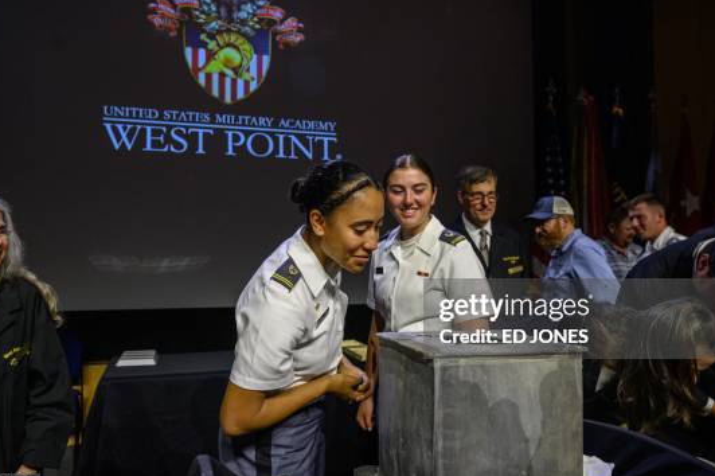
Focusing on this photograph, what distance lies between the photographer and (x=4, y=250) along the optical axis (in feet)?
5.76

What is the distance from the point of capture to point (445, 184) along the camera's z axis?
14.0ft

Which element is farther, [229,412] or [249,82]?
[249,82]

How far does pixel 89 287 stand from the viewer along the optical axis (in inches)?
133

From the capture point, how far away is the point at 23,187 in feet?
10.7

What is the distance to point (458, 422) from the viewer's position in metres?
0.73

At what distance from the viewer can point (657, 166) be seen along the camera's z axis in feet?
17.3

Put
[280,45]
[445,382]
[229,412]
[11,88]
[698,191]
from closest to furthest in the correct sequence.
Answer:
[445,382] < [229,412] < [11,88] < [280,45] < [698,191]

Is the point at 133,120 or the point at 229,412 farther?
the point at 133,120

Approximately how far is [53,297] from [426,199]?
1.30 metres

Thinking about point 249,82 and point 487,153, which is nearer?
point 249,82

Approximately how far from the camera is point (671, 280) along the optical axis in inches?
94.4

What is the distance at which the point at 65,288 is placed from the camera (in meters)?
3.33

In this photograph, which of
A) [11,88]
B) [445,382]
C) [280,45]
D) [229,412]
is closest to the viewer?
[445,382]

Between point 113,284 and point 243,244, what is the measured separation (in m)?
0.84

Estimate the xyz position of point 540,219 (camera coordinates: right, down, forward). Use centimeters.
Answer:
(112, -11, 342)

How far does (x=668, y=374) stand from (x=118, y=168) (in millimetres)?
3124

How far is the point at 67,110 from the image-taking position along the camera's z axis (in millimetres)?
3336

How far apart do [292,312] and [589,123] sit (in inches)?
182

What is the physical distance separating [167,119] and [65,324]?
4.83ft

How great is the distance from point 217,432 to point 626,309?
1790mm

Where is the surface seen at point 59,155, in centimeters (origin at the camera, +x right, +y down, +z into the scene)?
(-179, -50, 332)

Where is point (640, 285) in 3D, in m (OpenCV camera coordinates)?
(1.26, 0.21, 2.51)
